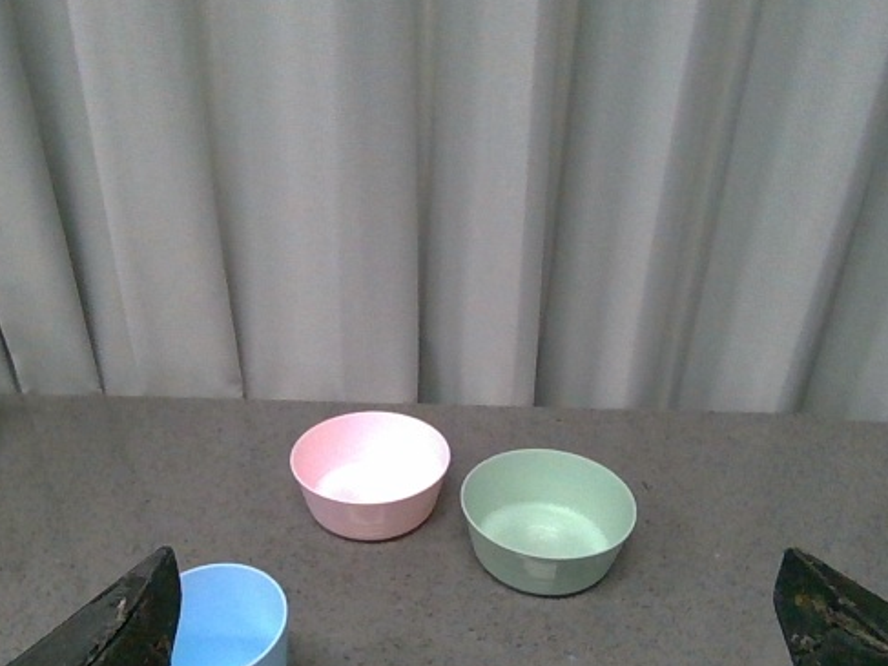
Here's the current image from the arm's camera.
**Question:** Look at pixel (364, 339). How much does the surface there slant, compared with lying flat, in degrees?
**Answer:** 84 degrees

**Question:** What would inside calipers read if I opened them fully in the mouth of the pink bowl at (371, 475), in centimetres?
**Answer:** 11.5 centimetres

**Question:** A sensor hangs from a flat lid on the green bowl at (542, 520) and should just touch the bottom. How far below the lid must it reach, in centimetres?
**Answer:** 4.3 centimetres

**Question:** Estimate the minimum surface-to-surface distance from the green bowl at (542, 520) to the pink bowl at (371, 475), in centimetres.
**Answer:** 1.7 centimetres

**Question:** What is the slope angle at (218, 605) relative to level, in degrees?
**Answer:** 86 degrees

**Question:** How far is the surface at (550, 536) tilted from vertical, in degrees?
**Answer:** 83 degrees

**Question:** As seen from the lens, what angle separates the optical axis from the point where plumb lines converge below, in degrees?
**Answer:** 66 degrees

